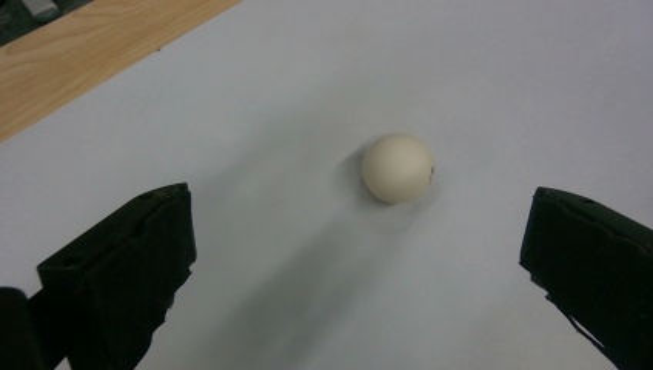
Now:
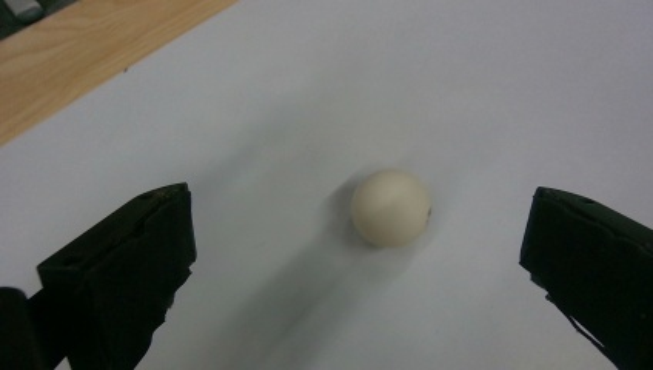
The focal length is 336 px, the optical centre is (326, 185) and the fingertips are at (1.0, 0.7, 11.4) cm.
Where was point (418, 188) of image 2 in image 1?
[422, 150]
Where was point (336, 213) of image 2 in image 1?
[347, 176]
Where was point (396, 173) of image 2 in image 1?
[404, 136]
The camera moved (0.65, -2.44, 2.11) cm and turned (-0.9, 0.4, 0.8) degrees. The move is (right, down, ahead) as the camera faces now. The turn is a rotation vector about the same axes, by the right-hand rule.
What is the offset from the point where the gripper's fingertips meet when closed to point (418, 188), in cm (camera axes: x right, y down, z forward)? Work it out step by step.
In image 1: (422, 150)
Lens distortion: small
Without the rotation = (422, 150) rotated by (0.9, -0.4, -0.8) degrees = (419, 143)
Parallax in y = 143 − 188 = -45 px
Pixels from centre = 143 − 185 = -42 px
Depth = (focal length × move down − pixels from centre × move ahead) ÷ parallax = (336 × (-2.44) − (-42) × 2.11) ÷ (-45) = (-819.84 − (-88.62)) ÷ (-45) = -731.22 ÷ (-45) = 16.2 cm
Right of the camera = (x − centre x) × depth ÷ focal length = (418 − 326) × 16.2 ÷ 336 = 4.4 cm
Down from the camera = (y − centre y) × depth ÷ focal length = (188 − 185) × 16.2 ÷ 336 = 0.1 cm
Offset = (right, down, depth) − fingertips = (4.4, 0.1, 16.2) − (1.0, 0.7, 11.4) = (3.4, -0.6, 4.8) cm
Is that point where the fingertips would close? no
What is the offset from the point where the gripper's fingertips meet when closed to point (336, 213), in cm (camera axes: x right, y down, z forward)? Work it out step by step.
In image 1: (347, 176)
Lens distortion: small
Without the rotation = (347, 176) rotated by (0.9, -0.4, -0.8) degrees = (344, 170)
Parallax in y = 170 − 213 = -43 px
Pixels from centre = 170 − 185 = -15 px
Depth = (focal length × move down − pixels from centre × move ahead) ÷ parallax = (336 × (-2.44) − (-15) × 2.11) ÷ (-43) = (-819.84 − (-31.65)) ÷ (-43) = -788.19 ÷ (-43) = 18.3 cm
Right of the camera = (x − centre x) × depth ÷ focal length = (336 − 326) × 18.3 ÷ 336 = 0.5 cm
Down from the camera = (y − centre y) × depth ÷ focal length = (213 − 185) × 18.3 ÷ 336 = 1.5 cm
Offset = (right, down, depth) − fingertips = (0.5, 1.5, 18.3) − (1.0, 0.7, 11.4) = (-0.5, 0.8, 6.9) cm
Is that point where the fingertips would close? no
